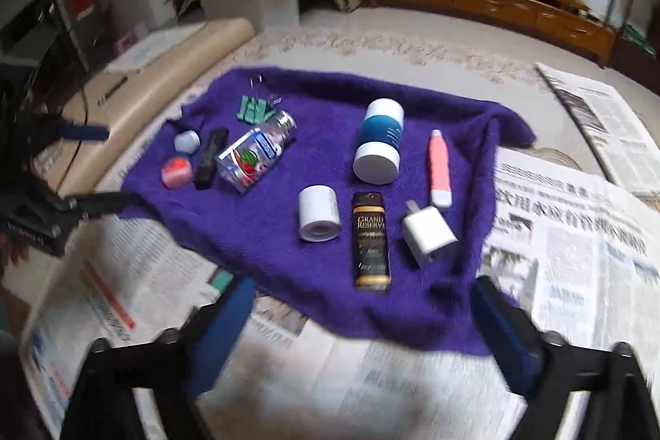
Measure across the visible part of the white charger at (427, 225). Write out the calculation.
Physical span ≈ 2.9 cm
Opposite edges: (405, 240), (442, 216)
Span in the image = √((442 − 405)² + (240 − 216)²) = 44 px
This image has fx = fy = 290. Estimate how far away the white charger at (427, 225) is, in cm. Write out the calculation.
Distance from the camera = focal length × physical span / span in the image = 290 × 2.9 / 44 = 19.1 cm
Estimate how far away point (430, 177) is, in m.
0.225
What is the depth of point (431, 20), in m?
1.551
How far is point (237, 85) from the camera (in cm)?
32.1
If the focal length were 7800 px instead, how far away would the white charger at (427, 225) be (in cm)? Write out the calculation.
Distance from the camera = focal length × physical span / span in the image = 7800 × 2.9 / 44 = 514.1 cm
